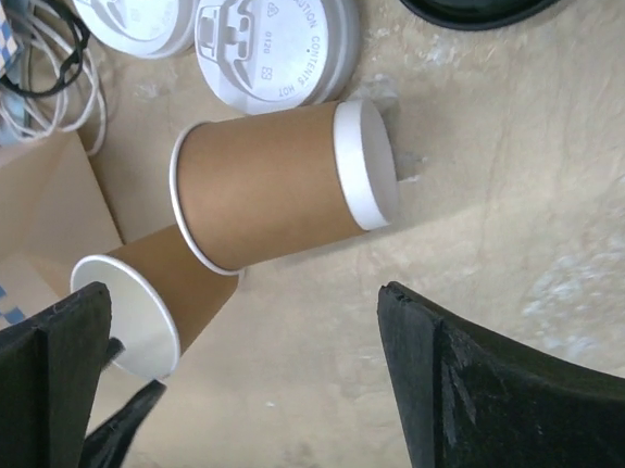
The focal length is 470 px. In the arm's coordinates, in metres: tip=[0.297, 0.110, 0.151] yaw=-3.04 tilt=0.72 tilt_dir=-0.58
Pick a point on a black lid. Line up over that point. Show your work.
Black lid: pixel (472, 2)
Where the gripper would land: (348, 209)
Offset right in the image ≈ 0.030 m
Offset up in the image ≈ 0.082 m
Image right, in the arm's axes = (cos(yaw), sin(yaw)) = (cos(-3.04), sin(-3.04)) = (-0.995, -0.101)
Image up, in the arm's axes = (-sin(yaw), cos(yaw)) = (0.101, -0.995)
Move = offset right × image right + offset up × image up = 0.030 × (-0.995, -0.101) + 0.082 × (0.101, -0.995) = (-0.022, -0.085) m
New position = tip + move = (0.297, 0.110) + (-0.022, -0.085) = (0.275, 0.025) m
Length of the move = √((-0.022)² + (-0.085)²) = 0.088 m
Lined up before the move (within 0.02 m)? 0.088 ≥ 0.02, so no
